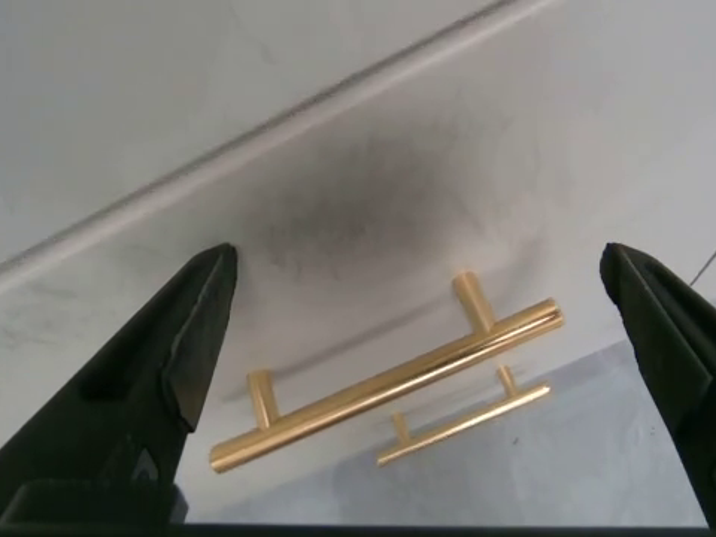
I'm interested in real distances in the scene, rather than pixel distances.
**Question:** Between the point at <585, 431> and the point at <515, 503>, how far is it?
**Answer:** 11.5 cm

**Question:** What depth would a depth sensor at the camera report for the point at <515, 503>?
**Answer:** 54.3 cm

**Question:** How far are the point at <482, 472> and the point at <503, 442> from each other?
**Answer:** 4.3 cm

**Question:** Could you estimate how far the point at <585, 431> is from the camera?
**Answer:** 54.0 cm

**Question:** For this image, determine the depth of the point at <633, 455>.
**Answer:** 51.5 cm

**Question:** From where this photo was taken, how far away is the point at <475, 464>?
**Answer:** 57.3 cm

